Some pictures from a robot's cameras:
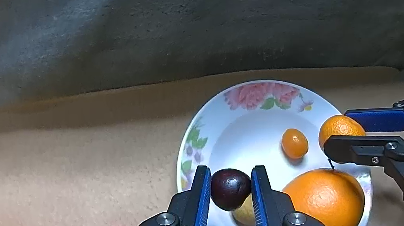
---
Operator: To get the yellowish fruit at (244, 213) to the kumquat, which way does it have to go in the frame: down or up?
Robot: Up.
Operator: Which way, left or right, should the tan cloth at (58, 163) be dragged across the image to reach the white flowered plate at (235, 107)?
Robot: Right.
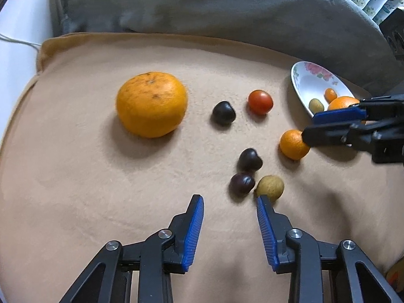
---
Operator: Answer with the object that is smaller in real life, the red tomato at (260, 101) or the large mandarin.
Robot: The red tomato.
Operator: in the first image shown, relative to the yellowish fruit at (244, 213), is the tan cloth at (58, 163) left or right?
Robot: Left.
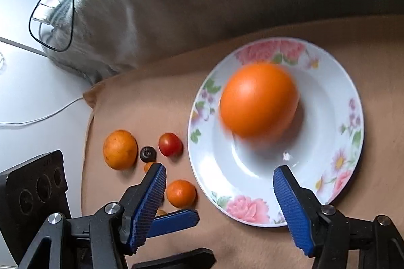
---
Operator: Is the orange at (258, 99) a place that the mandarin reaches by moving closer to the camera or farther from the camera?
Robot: Closer.
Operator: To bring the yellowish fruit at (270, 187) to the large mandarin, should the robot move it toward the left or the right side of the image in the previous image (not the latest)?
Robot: Left.
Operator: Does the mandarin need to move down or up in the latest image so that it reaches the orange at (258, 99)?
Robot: Up.
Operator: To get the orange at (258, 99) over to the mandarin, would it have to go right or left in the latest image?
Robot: Left.
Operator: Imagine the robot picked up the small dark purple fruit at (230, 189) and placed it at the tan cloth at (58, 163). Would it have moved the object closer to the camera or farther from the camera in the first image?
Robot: Farther.
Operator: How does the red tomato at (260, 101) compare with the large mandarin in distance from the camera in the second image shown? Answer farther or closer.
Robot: Farther.
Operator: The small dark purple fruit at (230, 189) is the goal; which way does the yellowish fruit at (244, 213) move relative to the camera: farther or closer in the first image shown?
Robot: Closer.
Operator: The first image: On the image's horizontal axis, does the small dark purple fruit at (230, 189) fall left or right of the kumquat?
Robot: Left.
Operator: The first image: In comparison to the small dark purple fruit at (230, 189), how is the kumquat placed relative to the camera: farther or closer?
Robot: Farther.
